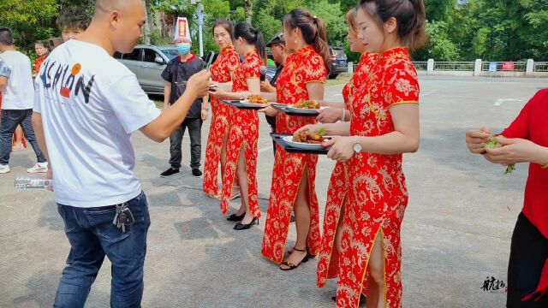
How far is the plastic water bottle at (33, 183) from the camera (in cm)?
231.2
